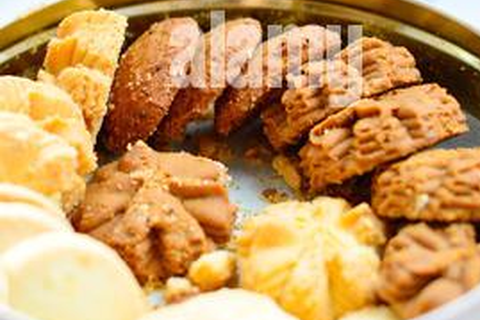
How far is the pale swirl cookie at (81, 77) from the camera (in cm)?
43.4
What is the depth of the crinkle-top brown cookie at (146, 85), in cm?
43.9
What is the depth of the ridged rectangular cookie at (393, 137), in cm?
41.8
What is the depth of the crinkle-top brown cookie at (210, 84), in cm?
44.4
